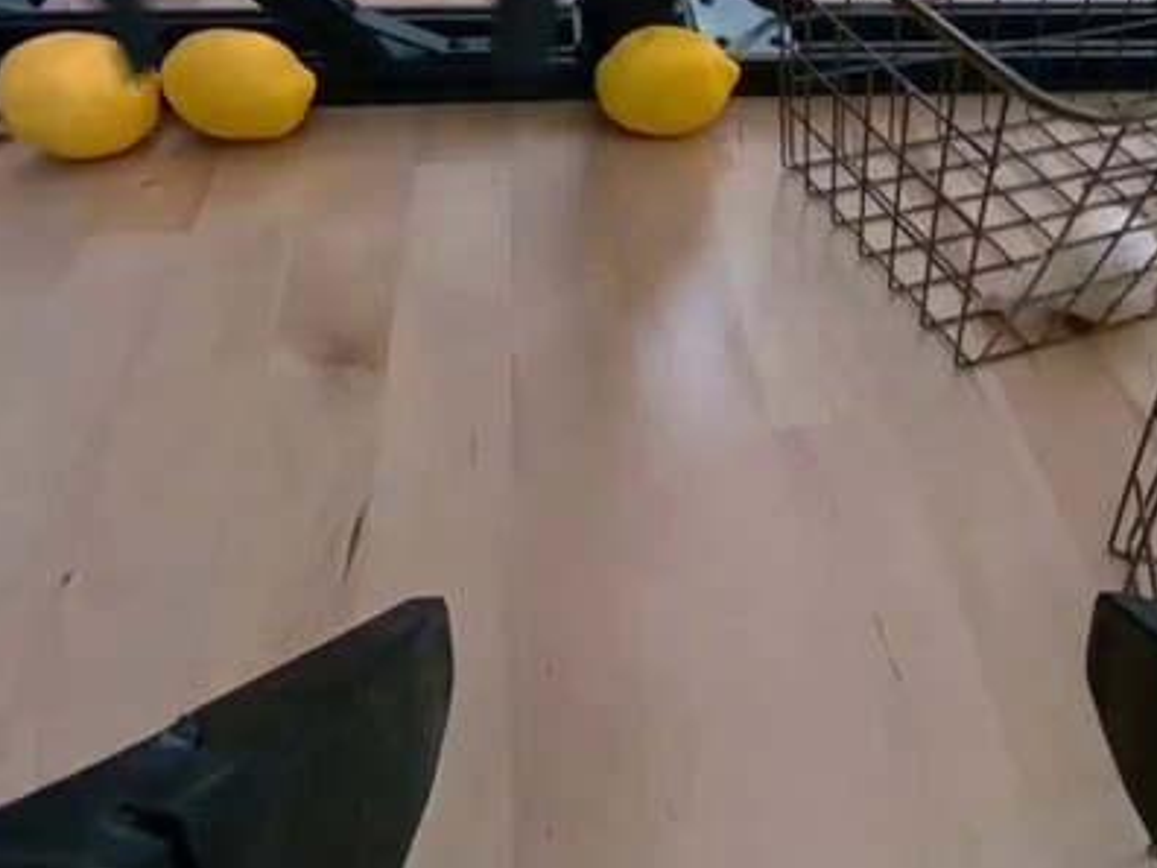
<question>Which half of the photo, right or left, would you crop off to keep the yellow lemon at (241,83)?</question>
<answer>right</answer>
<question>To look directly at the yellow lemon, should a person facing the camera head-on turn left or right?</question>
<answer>right</answer>
